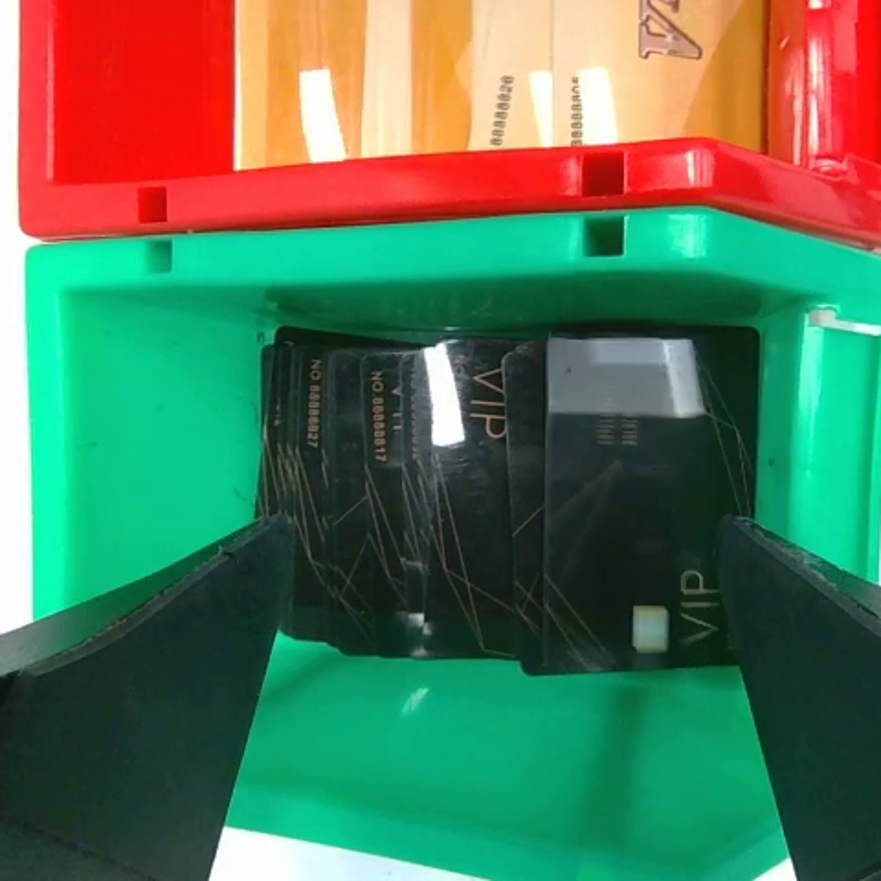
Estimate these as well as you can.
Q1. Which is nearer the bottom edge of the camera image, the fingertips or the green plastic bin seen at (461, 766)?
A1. the green plastic bin seen at (461, 766)

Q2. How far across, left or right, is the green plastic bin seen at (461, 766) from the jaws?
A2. left: 0.9 centimetres

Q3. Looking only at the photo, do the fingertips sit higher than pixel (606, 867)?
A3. yes

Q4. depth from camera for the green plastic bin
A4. 15.6 centimetres

